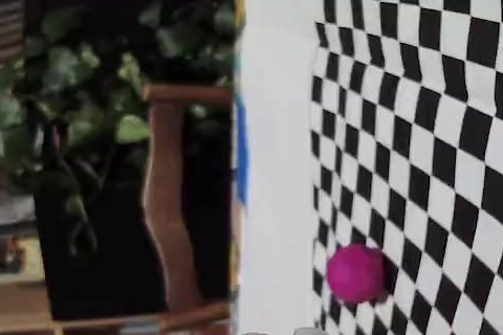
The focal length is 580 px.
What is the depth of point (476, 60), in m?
0.205
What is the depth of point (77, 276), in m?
1.159
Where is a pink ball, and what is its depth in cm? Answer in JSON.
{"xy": [356, 264], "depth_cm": 30.4}
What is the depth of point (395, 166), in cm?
29.0
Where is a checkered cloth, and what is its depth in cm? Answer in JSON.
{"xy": [427, 99], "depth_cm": 25.1}
